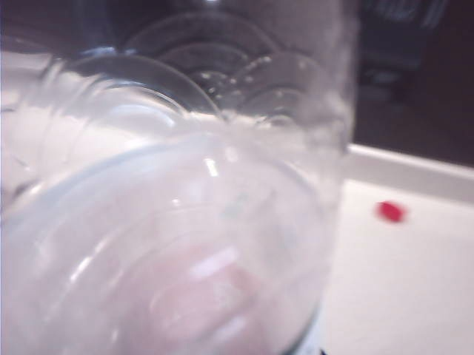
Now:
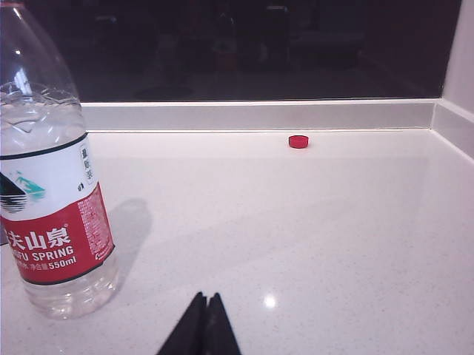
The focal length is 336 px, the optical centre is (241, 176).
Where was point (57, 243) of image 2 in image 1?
out of view
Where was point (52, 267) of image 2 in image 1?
out of view
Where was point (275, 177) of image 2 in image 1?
[387, 280]
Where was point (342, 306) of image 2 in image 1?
out of view
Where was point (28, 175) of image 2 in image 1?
out of view
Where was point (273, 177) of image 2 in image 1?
[384, 280]
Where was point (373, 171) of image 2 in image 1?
out of view
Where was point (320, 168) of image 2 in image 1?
[438, 271]
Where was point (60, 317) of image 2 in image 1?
out of view
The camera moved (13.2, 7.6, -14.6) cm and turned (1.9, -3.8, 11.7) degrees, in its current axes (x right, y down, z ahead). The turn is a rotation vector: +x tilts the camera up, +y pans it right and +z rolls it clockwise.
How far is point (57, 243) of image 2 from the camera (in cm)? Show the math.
In image 1: out of view, so can't triangulate
Depth ≈ 21.4 cm
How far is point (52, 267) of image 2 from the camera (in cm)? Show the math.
In image 1: out of view, so can't triangulate
Depth ≈ 21.8 cm
